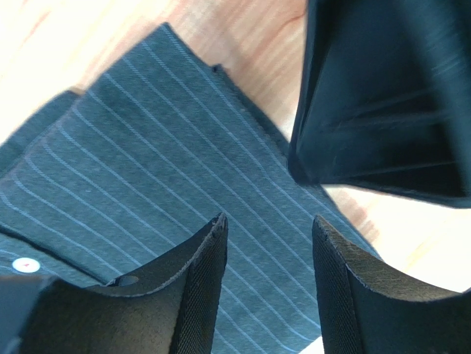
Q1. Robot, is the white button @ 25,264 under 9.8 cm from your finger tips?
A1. No.

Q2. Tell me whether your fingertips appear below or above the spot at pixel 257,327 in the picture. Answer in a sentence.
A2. In the picture, the fingertips are above the spot at pixel 257,327.

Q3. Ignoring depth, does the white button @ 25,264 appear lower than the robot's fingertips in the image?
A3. Yes.

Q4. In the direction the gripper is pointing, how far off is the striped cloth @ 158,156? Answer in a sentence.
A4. The approach-axis offset between the TCP and the striped cloth @ 158,156 is 4.0 cm.

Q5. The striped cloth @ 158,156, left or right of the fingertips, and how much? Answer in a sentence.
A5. I need to move sideways to line up with the striped cloth @ 158,156, and the move is 6.1 cm to the left.

